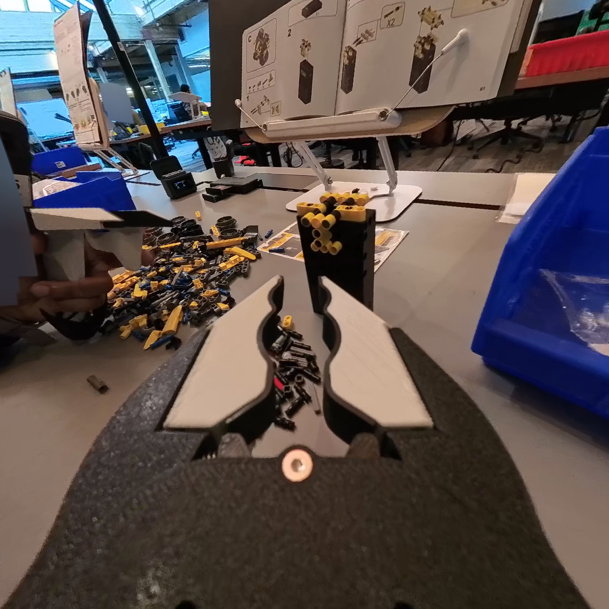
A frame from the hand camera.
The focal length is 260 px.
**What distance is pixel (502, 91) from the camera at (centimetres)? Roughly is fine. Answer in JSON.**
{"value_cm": 25}

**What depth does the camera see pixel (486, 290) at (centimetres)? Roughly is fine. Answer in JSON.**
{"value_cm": 25}

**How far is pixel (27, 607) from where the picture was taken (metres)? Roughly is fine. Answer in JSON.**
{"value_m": 0.04}

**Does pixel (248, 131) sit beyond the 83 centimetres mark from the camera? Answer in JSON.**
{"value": false}

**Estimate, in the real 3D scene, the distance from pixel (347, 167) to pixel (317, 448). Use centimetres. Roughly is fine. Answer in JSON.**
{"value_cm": 340}

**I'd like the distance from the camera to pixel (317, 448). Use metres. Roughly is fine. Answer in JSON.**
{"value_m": 0.17}

